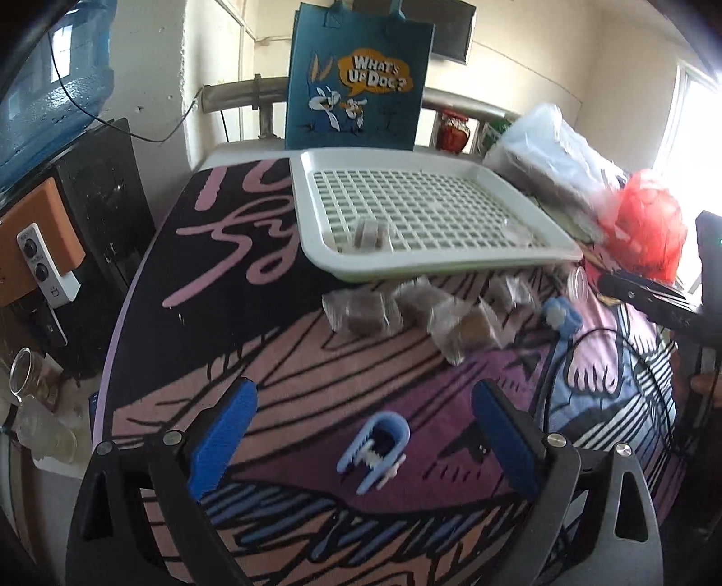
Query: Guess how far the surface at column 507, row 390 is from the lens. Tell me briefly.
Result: Somewhere near 6.5in.
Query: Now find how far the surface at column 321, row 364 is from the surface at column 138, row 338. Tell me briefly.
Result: roughly 5.4in
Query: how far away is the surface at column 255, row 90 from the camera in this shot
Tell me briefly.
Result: Roughly 15.4in from the viewpoint.
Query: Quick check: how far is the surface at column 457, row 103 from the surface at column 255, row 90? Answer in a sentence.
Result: My estimate is 18.2in.
